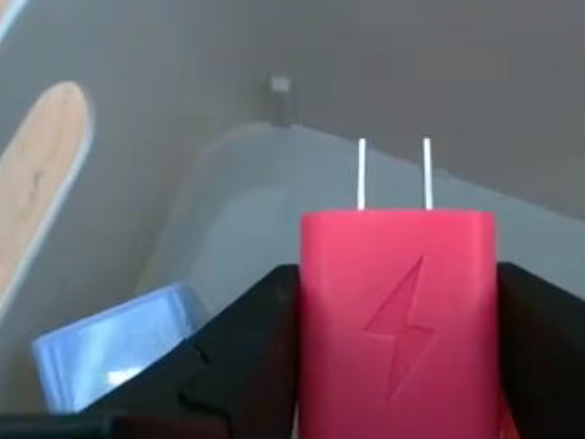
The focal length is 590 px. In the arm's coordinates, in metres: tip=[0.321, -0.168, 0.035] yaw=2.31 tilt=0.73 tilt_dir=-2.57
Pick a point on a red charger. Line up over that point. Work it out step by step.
Red charger: pixel (398, 330)
Going straight down, the gripper lands at: (391, 284)
Offset right in the image ~ -0.002 m
Offset up in the image ~ -0.010 m
Image right, in the arm's axes = (cos(yaw), sin(yaw)) = (cos(2.31), sin(2.31)) = (-0.674, 0.739)
Image up, in the arm's axes = (-sin(yaw), cos(yaw)) = (-0.739, -0.674)
Move = offset right * image right + offset up * image up = -0.002 * (-0.674, 0.739) + (-0.010) * (-0.739, -0.674) = (0.009, 0.005) m
Target = tip + move = (0.321, -0.168) + (0.009, 0.005) = (0.330, -0.163) m
Length of the move = sqrt(0.009**2 + 0.005**2) = 0.010 m
Lined up already (within 0.02 m)? 0.010 < 0.02, so yes
